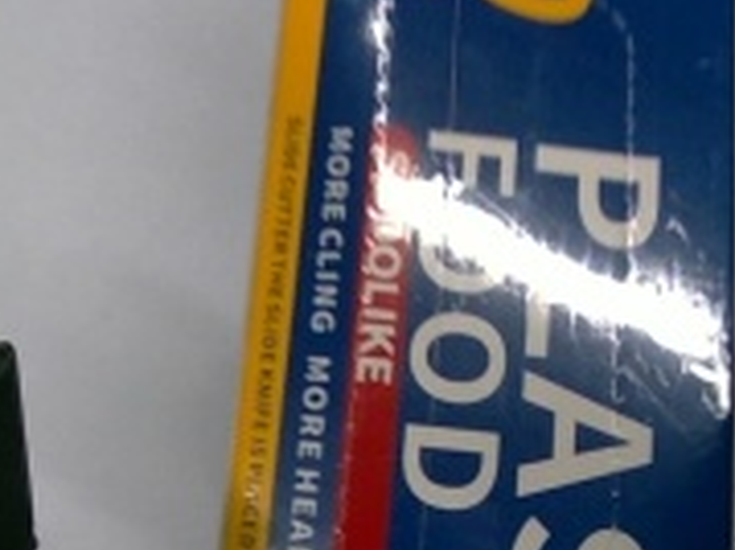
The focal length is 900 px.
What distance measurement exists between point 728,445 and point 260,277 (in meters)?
0.05

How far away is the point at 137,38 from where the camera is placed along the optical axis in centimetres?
16.1

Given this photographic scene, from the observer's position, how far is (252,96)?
15.9cm

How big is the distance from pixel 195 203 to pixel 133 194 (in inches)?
0.43

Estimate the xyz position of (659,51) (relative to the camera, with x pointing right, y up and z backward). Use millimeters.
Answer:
(32, 25, -102)

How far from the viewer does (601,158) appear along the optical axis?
0.323 ft

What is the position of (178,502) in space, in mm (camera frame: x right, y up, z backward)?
(-31, -37, -142)

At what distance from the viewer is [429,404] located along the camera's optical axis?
91mm

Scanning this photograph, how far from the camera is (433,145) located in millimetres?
97

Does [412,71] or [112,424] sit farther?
[112,424]

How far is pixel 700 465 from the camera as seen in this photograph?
0.09 meters

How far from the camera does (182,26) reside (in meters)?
0.16

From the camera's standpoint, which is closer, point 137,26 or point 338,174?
point 338,174

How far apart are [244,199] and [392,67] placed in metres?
0.06

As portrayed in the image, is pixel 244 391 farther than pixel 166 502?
No

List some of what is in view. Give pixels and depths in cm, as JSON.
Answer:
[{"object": "box", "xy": [527, 240], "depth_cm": 9.6}]

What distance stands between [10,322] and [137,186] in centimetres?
3.2

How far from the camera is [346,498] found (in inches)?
3.47
